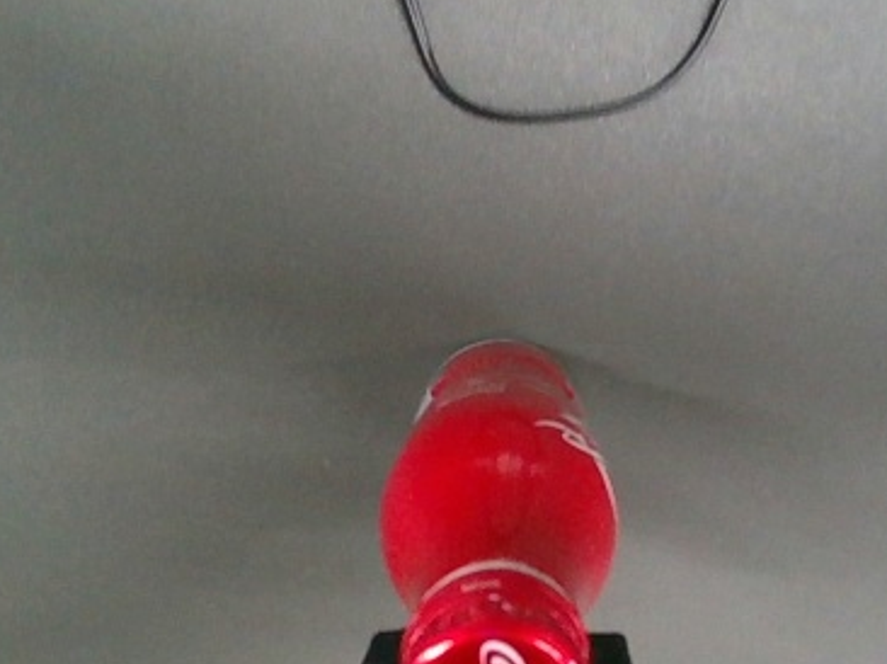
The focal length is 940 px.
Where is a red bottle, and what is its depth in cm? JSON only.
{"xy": [500, 507], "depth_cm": 16.6}
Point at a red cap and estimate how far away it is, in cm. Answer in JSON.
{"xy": [495, 648], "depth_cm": 12.4}
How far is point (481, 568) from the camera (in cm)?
13.8
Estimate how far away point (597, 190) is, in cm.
29.7
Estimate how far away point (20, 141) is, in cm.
27.8
